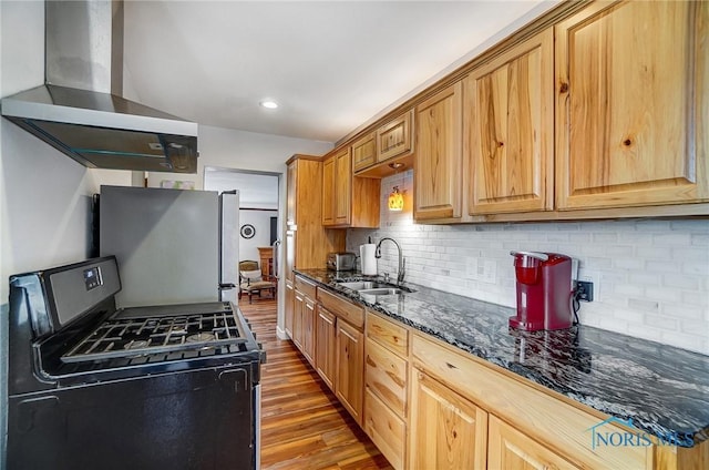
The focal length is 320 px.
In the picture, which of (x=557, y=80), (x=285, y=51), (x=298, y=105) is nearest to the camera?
(x=557, y=80)

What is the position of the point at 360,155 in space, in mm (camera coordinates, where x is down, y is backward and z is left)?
(-709, -2848, -55)

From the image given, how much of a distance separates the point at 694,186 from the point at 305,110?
2884mm

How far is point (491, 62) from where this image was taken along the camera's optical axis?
155 centimetres

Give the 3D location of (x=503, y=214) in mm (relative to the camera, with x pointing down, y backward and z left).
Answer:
(-98, -1523, -713)

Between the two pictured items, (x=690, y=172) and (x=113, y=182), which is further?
(x=113, y=182)

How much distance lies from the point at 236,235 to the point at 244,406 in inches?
46.2

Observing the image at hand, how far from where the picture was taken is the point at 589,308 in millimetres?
1438

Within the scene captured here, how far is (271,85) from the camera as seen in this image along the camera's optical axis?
263 cm

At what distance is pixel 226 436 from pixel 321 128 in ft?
10.7

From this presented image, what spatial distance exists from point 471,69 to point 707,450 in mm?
1674

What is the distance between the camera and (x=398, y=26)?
1.83 m

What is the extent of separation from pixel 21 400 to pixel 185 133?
0.89 metres

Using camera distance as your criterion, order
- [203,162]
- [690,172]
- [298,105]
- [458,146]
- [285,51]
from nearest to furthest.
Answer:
[690,172] < [458,146] < [285,51] < [298,105] < [203,162]

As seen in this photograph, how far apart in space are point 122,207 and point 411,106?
1.82 meters

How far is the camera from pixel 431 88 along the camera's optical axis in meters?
1.94

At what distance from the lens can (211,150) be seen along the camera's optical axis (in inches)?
146

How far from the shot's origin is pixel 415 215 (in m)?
2.10

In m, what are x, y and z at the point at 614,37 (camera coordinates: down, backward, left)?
(-0.67, -1.09, -0.89)

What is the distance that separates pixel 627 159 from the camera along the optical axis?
1053 millimetres

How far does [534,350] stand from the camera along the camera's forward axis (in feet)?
3.78

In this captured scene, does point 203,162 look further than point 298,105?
Yes

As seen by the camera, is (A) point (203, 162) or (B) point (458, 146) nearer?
(B) point (458, 146)
